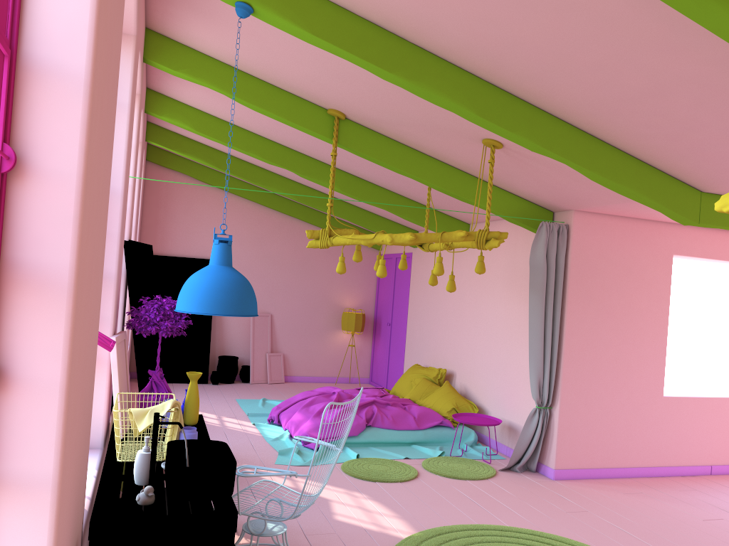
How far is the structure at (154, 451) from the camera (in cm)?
328.5
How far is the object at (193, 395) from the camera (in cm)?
469.6
